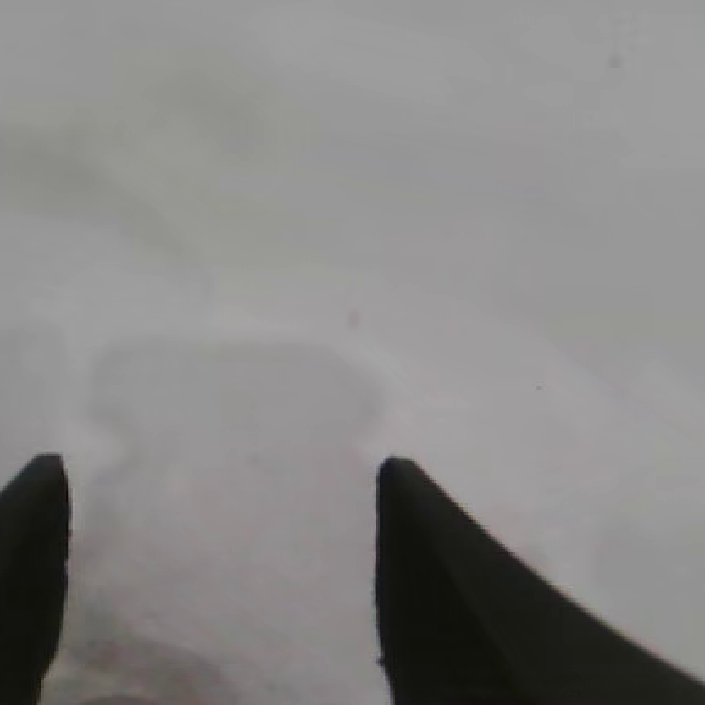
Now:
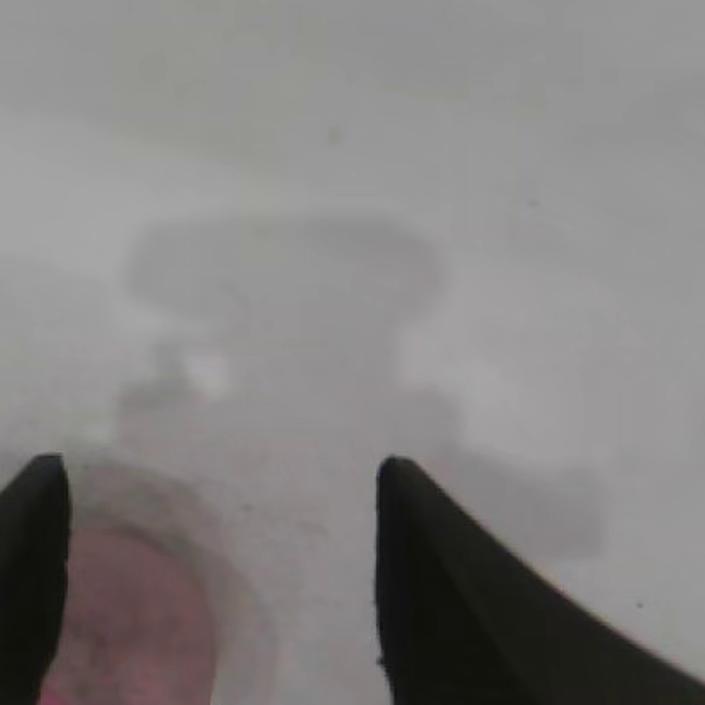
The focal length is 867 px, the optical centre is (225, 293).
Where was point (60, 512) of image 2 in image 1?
on the gripper
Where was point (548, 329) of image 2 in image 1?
[556, 500]
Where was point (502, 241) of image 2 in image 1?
[509, 414]
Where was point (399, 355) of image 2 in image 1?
hidden
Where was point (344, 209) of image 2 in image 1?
[361, 379]
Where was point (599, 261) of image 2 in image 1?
[599, 435]
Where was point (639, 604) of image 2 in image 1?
out of view
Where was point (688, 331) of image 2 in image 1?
[686, 503]
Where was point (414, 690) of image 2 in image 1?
on the gripper
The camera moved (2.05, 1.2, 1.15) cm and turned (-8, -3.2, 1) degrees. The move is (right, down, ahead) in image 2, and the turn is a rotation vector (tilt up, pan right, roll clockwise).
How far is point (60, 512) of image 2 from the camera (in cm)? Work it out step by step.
Same point in image 1: it moves with the camera, so can't triangulate
Depth ≈ 11.4 cm
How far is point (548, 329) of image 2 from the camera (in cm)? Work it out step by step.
Same point in image 1: (556, 500)
Lens distortion: small
Without the rotation = (556, 500) rotated by (8, 3.2, -1) degrees = (607, 372)
Parallax in x = 607 - 548 = 59 px
Pixels from centre = 607 - 225 = 382 px
Depth = (focal length · move right - pixels from centre · move ahead) / parallax = (867 · 2.05 - 382 · 1.15) / 59 = (1777.35 - 439.3) / 59 = 1338.05 / 59 = 22.7 cm
